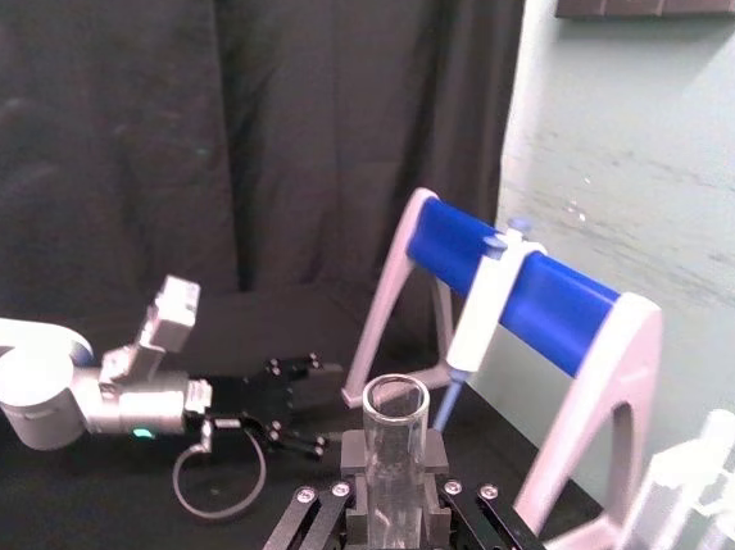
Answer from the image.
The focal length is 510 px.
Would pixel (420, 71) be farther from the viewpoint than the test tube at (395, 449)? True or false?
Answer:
true
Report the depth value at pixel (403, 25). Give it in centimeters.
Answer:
80.3 centimeters
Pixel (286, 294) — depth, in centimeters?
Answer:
89.7 centimeters
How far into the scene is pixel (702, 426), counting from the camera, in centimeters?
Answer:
71.1 centimeters
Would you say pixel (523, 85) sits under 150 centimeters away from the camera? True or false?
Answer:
true
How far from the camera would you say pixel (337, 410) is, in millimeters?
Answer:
627 millimeters
